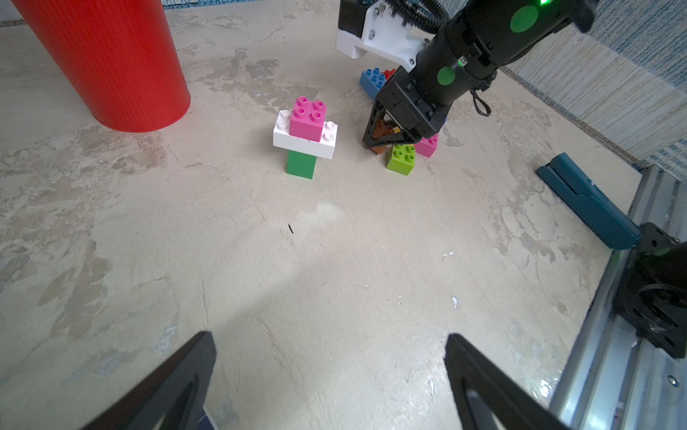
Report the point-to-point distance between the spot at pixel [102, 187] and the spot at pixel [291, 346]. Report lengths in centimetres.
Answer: 23.4
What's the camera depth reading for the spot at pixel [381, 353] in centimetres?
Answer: 21.3
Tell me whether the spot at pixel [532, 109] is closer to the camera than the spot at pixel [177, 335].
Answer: no
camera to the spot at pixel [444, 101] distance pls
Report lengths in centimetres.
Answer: 24.2
